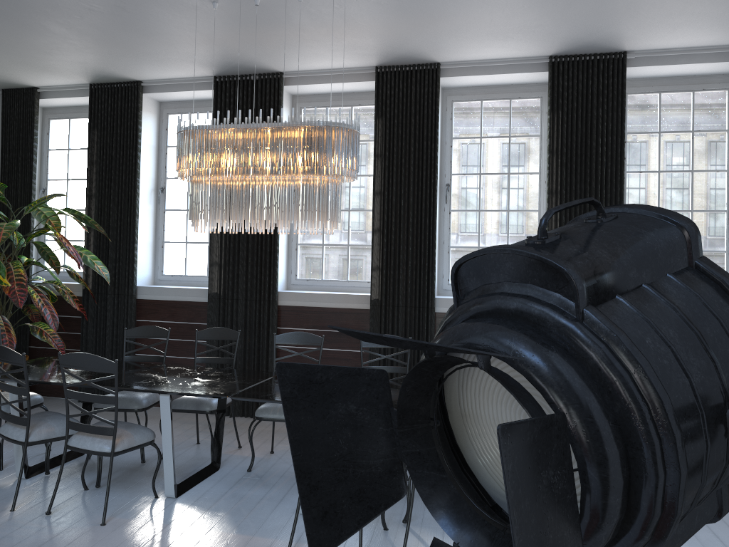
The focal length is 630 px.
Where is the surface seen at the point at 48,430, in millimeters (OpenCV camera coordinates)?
(-1945, 1120, 3877)

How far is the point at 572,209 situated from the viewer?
5308mm

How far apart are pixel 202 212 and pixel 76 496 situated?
1.94 metres

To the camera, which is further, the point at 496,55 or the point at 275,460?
the point at 496,55

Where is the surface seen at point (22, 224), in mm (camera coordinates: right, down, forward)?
(-3683, -253, 6792)

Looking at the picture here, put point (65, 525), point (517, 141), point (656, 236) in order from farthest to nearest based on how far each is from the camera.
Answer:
point (517, 141) > point (65, 525) > point (656, 236)

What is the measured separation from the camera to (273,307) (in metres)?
5.99

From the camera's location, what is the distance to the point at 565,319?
1.82 ft

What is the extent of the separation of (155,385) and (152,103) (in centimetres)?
378

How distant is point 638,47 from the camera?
16.8 feet

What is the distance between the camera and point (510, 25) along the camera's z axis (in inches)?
186

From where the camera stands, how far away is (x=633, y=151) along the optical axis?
5.60 m

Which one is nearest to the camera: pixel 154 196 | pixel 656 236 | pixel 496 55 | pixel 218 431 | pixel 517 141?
pixel 656 236

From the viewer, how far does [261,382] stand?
13.8ft

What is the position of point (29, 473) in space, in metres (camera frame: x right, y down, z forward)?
(-2.26, 1.52, 4.26)

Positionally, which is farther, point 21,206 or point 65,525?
point 21,206

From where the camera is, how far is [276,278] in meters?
5.99

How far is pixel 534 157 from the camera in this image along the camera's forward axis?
5821mm

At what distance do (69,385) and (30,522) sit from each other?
30.3 inches

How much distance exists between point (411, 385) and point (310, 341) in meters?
4.35

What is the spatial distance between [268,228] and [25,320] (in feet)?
13.7

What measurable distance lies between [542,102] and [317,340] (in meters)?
3.00

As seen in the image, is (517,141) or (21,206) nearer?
(517,141)
